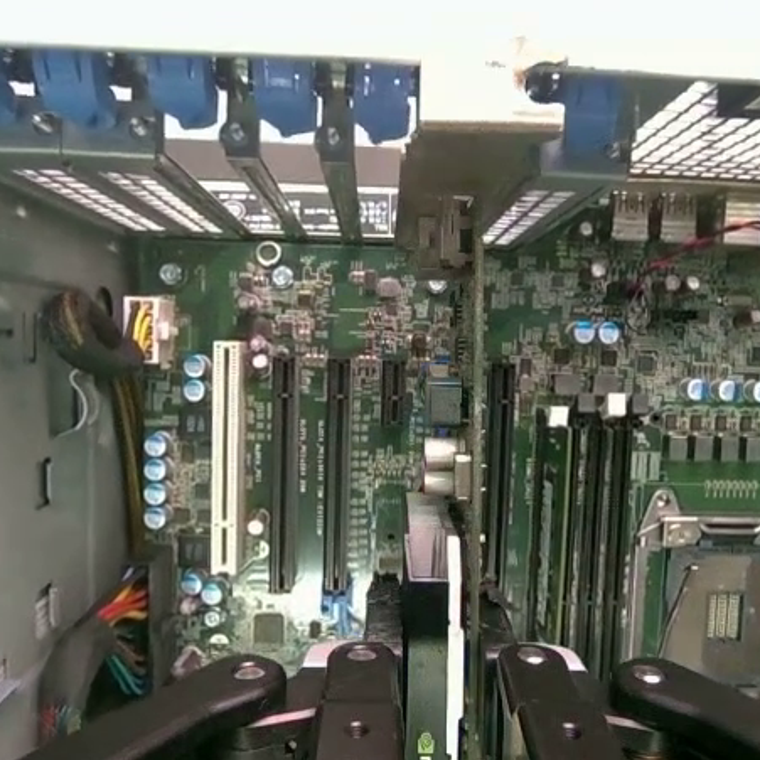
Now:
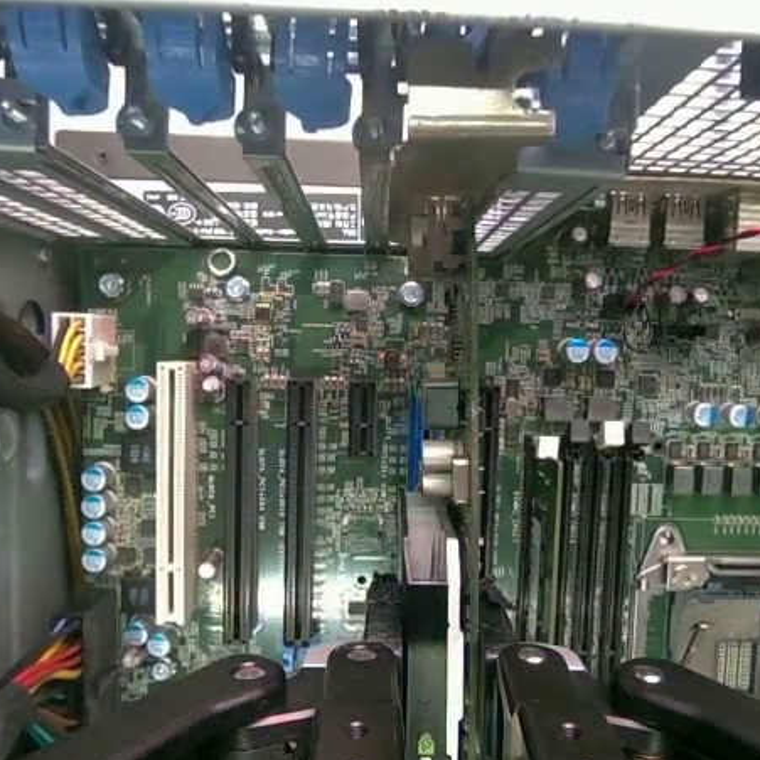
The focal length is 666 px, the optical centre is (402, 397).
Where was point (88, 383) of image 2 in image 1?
[155, 359]
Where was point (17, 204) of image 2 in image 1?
[110, 202]
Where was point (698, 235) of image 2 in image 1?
[690, 230]
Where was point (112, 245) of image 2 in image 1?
[172, 238]
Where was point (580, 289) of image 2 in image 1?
[586, 277]
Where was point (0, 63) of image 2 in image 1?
[128, 89]
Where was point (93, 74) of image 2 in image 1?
[209, 97]
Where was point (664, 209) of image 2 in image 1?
[661, 207]
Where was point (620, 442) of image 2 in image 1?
[622, 413]
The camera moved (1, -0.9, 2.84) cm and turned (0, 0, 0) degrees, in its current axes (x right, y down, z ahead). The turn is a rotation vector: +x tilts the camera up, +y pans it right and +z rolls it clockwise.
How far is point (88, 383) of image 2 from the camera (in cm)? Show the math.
Match in image 1: (155, 359)
Lens distortion: small
With the camera's turn undone = (155, 359) rotated by (0, 0, 0) degrees = (155, 359)
Disparity in x = 155 - 88 = 67 px
Pixels from centre = 155 - 402 = -247 px
Depth = (focal length · move right - pixels from centre · move ahead) / disparity = (666 · 1 - (-247) · 2.84) / 67 = (666 - (-701.48)) / 67 = 1367.48 / 67 = 20.4 cm
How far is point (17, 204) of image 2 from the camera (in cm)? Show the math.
Match in image 1: (110, 202)
Lens distortion: small
With the camera's turn undone = (110, 202) rotated by (0, 0, 0) degrees = (110, 202)
Disparity in x = 110 - 17 = 93 px
Pixels from centre = 110 - 402 = -292 px
Depth = (focal length · move right - pixels from centre · move ahead) / disparity = (666 · 1 - (-292) · 2.84) / 93 = (666 - (-829.28)) / 93 = 1495.28 / 93 = 16.1 cm
